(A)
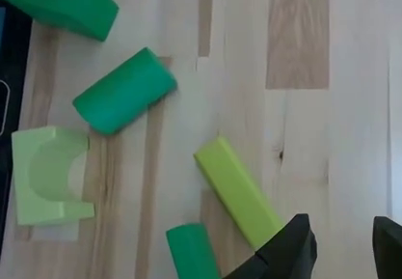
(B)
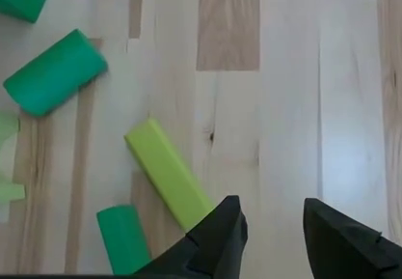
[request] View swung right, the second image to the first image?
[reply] no
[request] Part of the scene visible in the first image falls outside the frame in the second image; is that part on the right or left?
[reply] left
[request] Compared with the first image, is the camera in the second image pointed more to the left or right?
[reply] right
